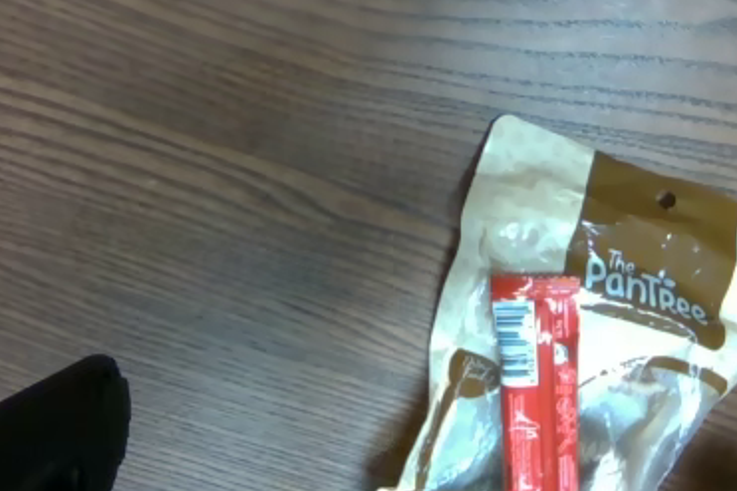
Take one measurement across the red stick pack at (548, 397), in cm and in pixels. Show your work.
Physical size ~ 2.8 cm
Endpoints: (503, 397), (577, 397)
Apparent size = 577 - 503 = 74 px
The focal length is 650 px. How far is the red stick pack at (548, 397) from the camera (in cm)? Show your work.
Distance from the camera = focal length * physical size / apparent size = 650 * 2.8 / 74 = 24.6 cm
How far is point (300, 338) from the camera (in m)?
0.27
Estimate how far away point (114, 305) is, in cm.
26.8
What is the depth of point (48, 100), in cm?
25.3
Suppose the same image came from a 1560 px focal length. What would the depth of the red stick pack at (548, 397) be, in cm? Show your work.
Distance from the camera = focal length * physical size / apparent size = 1560 * 2.8 / 74 = 59.0 cm
